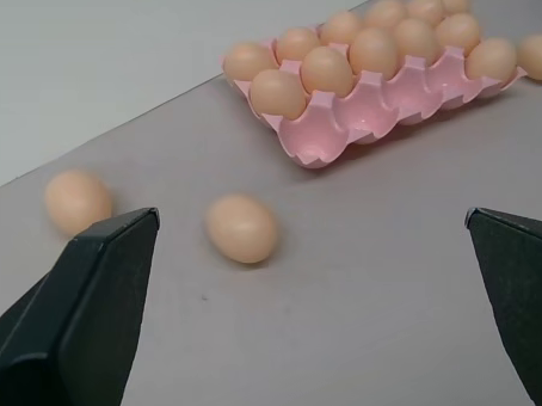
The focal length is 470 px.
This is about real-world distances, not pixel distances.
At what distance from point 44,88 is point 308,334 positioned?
30.1cm

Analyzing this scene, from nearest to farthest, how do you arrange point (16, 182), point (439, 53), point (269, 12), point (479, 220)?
1. point (479, 220)
2. point (16, 182)
3. point (439, 53)
4. point (269, 12)

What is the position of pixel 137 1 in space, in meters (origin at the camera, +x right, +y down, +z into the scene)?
(-0.139, -0.210, 0.485)

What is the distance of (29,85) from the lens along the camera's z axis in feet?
1.295

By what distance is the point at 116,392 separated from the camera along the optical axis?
7.6 centimetres

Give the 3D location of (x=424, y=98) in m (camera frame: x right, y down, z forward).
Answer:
(0.121, -0.082, 0.369)

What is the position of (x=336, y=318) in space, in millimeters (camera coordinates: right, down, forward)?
(37, 66, 268)

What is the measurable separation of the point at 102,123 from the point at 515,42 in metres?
0.399

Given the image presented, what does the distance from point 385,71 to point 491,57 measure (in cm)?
9.0

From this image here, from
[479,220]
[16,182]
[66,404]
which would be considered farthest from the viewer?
[16,182]

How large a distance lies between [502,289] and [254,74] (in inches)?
11.83

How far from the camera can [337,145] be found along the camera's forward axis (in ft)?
1.097

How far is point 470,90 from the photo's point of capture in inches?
14.67

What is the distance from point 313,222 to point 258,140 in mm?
88

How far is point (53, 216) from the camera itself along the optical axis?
0.911 feet

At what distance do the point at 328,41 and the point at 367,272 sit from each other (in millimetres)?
208

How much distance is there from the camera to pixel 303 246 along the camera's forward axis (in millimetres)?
299

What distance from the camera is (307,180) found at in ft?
1.103

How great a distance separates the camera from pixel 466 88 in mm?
375

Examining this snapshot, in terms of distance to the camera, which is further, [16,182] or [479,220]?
[16,182]

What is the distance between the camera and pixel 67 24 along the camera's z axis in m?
0.455

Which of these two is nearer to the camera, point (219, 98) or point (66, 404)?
point (66, 404)

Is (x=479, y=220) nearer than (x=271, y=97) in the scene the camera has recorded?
Yes
